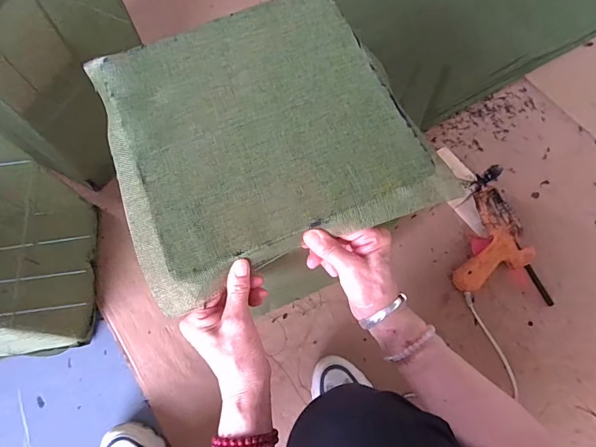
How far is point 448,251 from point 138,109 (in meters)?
0.606

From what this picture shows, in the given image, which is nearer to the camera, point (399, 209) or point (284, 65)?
point (399, 209)

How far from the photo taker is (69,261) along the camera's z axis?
694 millimetres

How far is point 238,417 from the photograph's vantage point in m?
0.339

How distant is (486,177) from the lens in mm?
778

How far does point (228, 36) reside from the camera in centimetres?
45.2

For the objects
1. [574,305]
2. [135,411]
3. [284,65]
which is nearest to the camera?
[284,65]

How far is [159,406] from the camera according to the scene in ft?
2.307

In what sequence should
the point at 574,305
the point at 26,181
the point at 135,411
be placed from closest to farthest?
the point at 26,181 → the point at 135,411 → the point at 574,305

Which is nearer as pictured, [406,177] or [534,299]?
[406,177]

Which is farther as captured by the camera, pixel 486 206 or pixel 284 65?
pixel 486 206

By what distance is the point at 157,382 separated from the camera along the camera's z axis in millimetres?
718

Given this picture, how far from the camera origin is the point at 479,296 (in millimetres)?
755

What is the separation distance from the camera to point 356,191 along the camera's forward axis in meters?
0.391

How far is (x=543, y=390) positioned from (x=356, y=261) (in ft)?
1.821

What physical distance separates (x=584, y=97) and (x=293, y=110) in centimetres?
81.8

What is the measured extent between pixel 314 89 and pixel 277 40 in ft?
0.250

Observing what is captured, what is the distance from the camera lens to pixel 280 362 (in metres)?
0.725

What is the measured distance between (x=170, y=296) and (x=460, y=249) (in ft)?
1.944

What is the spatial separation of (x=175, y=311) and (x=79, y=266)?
0.458 m

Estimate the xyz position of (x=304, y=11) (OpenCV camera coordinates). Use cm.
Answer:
(0.7, -24.1, 46.3)

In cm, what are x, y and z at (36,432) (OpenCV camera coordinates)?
(-45.2, 36.1, 68.7)

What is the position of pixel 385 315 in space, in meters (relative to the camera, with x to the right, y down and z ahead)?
(0.082, 0.086, 0.383)
